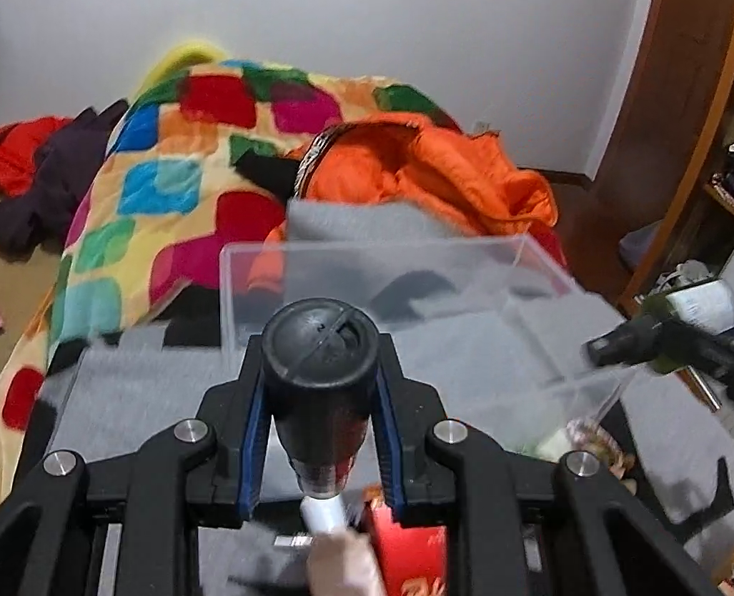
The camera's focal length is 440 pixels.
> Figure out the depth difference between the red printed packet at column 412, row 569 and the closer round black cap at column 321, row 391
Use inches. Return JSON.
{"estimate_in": 3.7}
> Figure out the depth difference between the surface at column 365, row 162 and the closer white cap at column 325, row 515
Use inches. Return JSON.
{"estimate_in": 14.7}
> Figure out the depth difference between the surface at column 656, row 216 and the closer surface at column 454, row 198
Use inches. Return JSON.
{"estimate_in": 52.9}
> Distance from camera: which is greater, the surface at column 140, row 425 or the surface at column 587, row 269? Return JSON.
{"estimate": "surface at column 587, row 269"}
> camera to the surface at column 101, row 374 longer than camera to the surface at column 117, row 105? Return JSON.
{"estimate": false}
